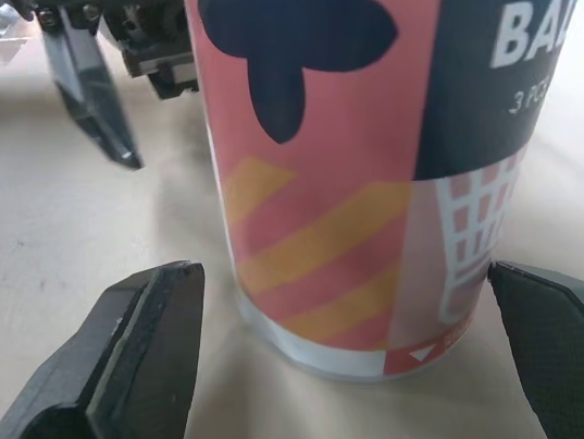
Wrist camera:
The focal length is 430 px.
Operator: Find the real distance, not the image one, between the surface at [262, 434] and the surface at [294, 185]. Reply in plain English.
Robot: roughly 2.2 in
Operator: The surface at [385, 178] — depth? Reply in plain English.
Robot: Maybe 2.6 in.
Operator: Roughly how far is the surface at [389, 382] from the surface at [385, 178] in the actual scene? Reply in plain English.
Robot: It's about 2.2 in.
